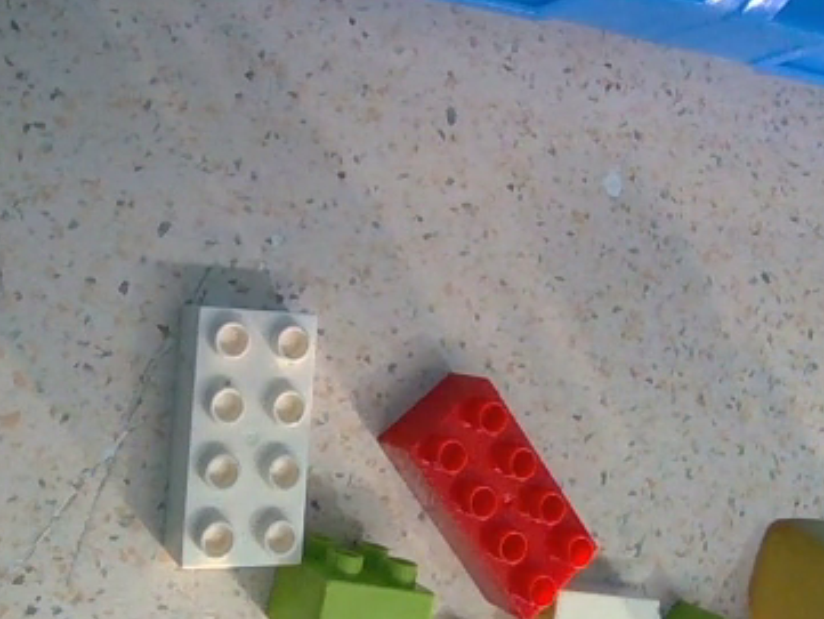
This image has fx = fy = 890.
Drawing a vertical line through the white brick at column 243, row 435, how many of the red brick at column 489, row 494 and the white brick at column 243, row 435 lie strictly to its right in the picture: one or none?
Answer:
one
If this photo were rotated 90 degrees counterclockwise, would the red brick at column 489, row 494 be above or below the white brick at column 243, row 435?
Answer:
above
